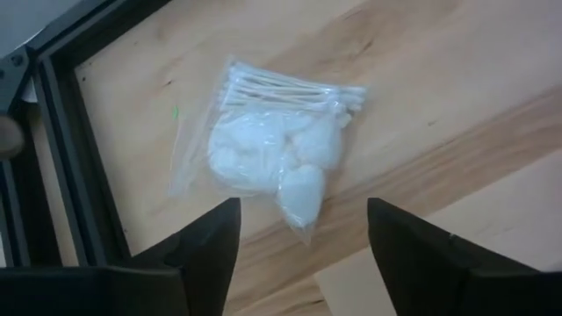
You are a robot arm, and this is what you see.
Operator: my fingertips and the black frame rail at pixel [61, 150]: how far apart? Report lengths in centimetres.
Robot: 19.2cm
